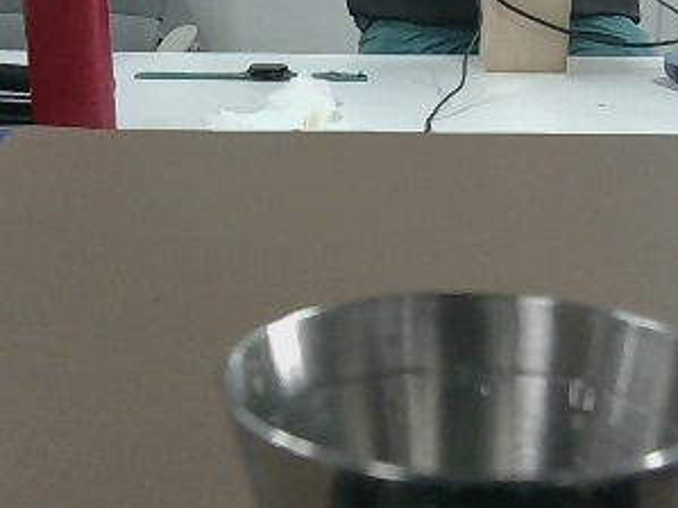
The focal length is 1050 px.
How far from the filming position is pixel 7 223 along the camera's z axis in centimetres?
48.4

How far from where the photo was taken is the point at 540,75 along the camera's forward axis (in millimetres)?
1184

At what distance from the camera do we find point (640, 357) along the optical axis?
22.9 cm

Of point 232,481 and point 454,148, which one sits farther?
point 454,148

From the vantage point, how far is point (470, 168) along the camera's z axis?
0.552 m

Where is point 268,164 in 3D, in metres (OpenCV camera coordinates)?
(-0.038, -0.048, 0.562)

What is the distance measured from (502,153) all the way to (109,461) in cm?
32.8

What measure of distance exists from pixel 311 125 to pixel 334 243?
48.7 cm

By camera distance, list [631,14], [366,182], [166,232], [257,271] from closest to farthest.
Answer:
[257,271] → [166,232] → [366,182] → [631,14]

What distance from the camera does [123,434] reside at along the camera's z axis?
32.4cm

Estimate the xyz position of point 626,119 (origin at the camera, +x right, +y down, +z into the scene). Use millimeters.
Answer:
(281, -131, 1015)

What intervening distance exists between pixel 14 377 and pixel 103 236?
0.399 feet

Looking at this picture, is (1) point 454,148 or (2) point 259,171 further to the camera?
(1) point 454,148

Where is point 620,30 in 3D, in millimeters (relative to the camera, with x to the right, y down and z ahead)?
(390, -310, 1435)

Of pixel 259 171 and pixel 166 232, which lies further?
pixel 259 171

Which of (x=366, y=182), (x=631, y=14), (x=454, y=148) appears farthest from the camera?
(x=631, y=14)

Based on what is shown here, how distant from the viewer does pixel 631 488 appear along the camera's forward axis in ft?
0.569

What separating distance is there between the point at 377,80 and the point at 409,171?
0.635m

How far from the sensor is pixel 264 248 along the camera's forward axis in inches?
17.88

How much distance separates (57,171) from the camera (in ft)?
1.804

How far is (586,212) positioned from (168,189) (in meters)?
0.203

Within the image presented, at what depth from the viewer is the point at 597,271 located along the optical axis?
43.2cm

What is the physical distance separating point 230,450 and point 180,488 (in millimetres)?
22
